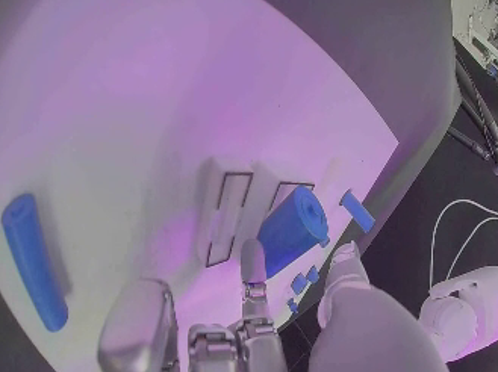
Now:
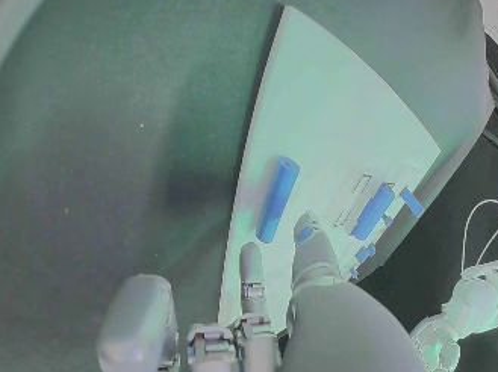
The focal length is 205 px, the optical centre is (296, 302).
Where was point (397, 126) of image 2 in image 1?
[305, 85]
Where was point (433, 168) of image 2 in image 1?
[391, 167]
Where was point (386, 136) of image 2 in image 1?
[284, 104]
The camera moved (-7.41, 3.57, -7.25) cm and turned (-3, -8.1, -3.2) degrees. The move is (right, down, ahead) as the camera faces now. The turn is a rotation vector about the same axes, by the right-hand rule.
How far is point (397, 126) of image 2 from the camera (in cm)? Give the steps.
Same point in image 1: (305, 85)
Lens distortion: too large to triangulate
Depth by eye ≈ 15.4 cm
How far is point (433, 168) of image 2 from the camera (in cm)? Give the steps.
Same point in image 1: (391, 167)
Lens distortion: too large to triangulate
Depth by eye ≈ 33.2 cm
